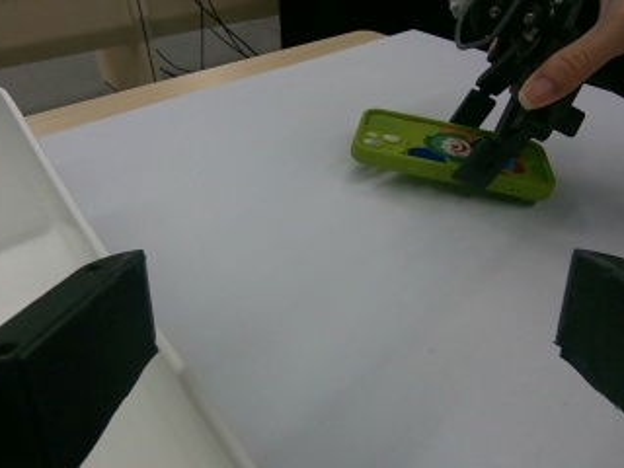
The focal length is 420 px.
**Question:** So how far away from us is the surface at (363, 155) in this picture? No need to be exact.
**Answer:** 316 millimeters

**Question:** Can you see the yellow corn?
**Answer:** No

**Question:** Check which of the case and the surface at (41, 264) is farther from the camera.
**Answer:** The case

